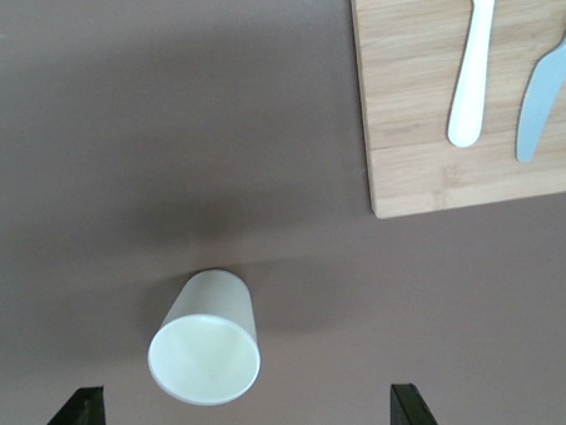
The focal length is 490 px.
The width of the white cup at column 203, row 351 is 0.074 metres.
